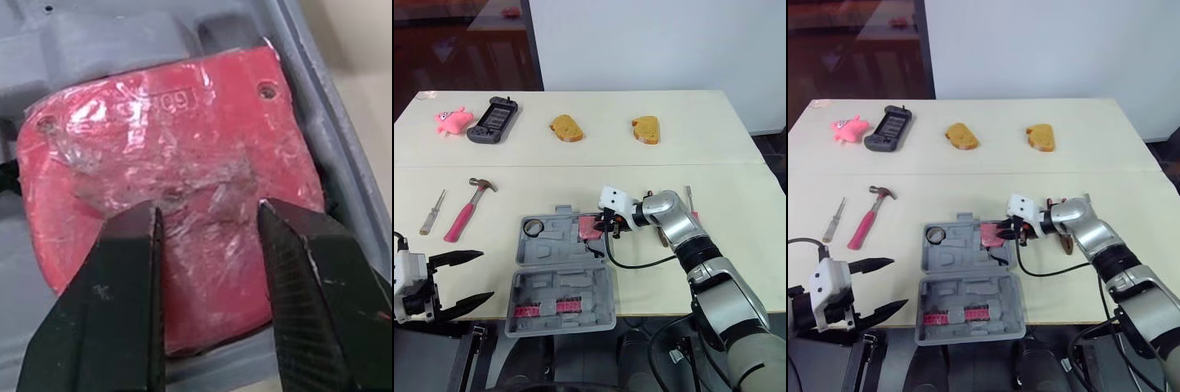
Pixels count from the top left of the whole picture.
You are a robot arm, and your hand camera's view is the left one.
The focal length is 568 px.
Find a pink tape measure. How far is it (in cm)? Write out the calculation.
Position in the image: (160, 153)
Endpoints: (139, 69), (212, 346)
Apparent size = sqrt((212 - 139)^2 + (346 - 69)^2) = 286 px
True size: about 5.3 cm
Distance = focal length * true size / apparent size = 568 * 5.3 / 286 = 10.5 cm
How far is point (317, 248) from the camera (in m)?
0.076
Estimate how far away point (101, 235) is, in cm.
8.5
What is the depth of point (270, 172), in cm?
10.4
